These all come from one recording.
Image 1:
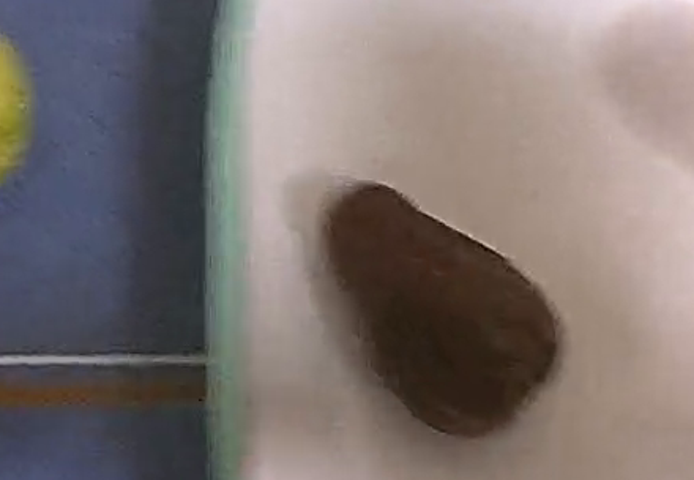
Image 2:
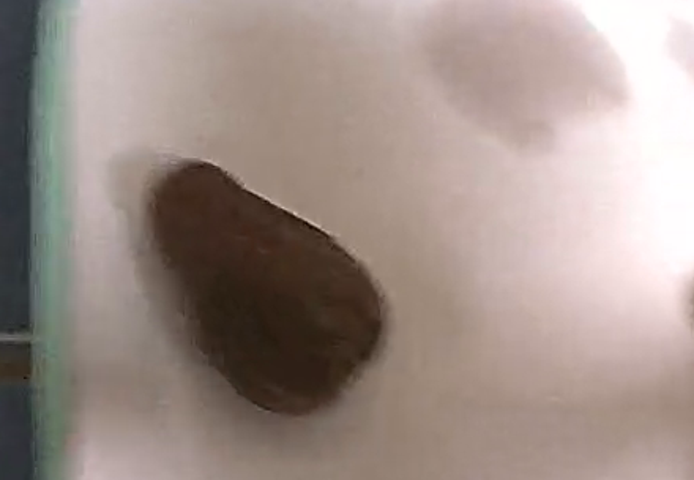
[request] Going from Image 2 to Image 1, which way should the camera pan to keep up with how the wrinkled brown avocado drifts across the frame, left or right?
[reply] Right.
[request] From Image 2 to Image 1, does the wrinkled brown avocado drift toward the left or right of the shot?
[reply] Right.
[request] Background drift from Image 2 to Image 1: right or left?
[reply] Right.
